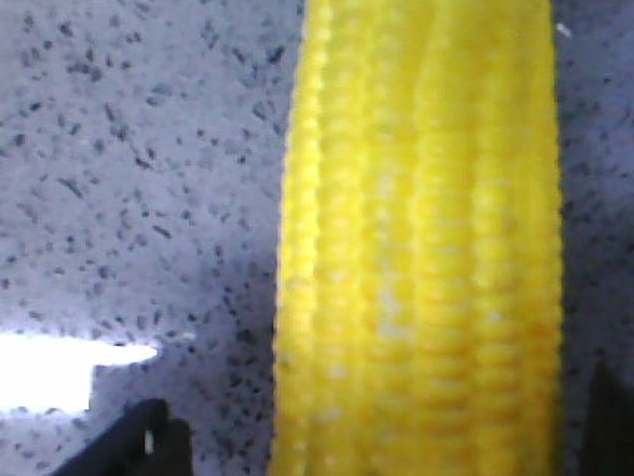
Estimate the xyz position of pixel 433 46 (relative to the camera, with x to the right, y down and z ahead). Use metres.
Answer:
(0.017, -0.027, 0.104)

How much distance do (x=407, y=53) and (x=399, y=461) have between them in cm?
5.8

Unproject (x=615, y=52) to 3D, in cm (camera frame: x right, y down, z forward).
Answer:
(6.1, -3.8, 14.7)

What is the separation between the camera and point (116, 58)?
146 mm

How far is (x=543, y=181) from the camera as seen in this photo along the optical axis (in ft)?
0.358

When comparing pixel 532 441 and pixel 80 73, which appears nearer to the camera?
pixel 532 441

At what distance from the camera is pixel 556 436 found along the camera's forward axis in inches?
4.26

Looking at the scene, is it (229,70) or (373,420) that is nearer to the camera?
(373,420)

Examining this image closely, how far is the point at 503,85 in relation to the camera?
0.105m

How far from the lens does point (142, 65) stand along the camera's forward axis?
146 millimetres

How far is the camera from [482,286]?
0.338ft

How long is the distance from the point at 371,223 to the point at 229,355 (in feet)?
0.189

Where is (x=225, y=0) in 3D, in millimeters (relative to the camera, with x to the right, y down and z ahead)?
(-18, -47, 146)

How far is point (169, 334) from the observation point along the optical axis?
0.487ft

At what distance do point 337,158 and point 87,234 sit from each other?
0.209ft

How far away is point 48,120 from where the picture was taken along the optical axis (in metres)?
0.147

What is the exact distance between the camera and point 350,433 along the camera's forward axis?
103mm

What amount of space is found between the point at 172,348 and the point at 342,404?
5.5 centimetres

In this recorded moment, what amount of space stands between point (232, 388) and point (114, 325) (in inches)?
1.04

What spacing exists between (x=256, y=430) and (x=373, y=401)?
53 millimetres
